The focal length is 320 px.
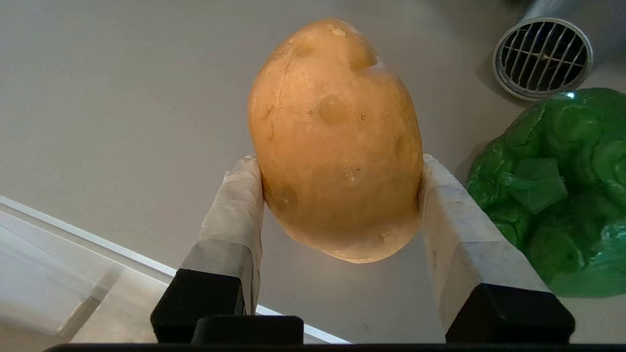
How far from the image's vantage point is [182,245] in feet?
0.47

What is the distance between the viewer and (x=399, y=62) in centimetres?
22.2

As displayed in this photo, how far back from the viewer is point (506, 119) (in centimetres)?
19.4

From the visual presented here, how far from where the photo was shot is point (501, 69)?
197mm

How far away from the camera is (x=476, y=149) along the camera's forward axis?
18.0 cm
